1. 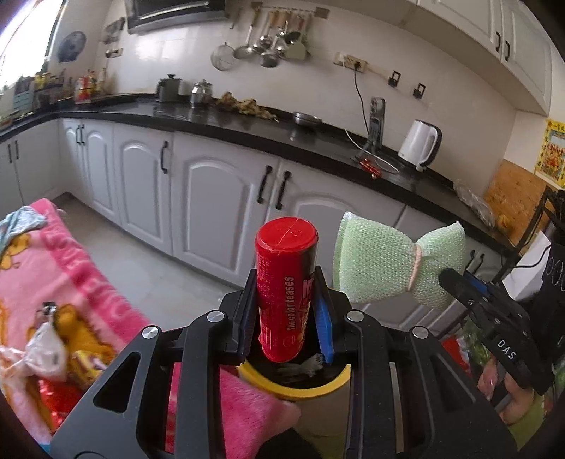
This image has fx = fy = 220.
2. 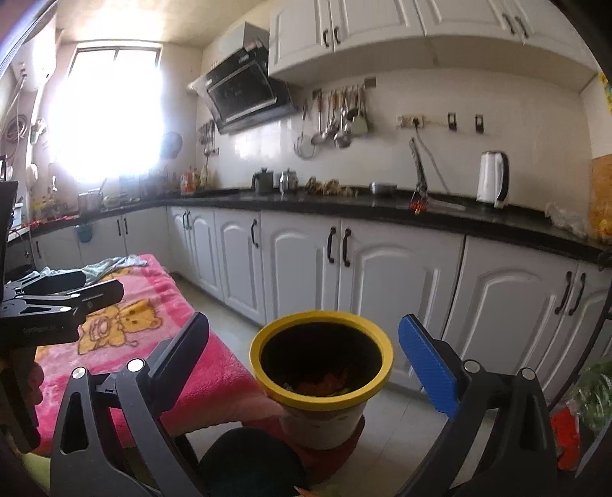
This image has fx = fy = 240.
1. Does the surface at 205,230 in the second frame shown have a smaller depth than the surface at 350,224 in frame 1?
no
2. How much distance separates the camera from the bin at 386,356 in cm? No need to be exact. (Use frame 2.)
38
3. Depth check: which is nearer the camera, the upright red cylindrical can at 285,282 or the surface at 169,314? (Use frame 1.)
upright red cylindrical can at 285,282
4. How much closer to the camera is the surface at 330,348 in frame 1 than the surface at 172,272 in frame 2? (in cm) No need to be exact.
180
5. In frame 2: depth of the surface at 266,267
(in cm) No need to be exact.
105
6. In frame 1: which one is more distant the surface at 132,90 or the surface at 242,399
surface at 132,90
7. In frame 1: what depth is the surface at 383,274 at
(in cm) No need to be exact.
17
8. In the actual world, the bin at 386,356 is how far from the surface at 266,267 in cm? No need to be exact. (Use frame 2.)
75
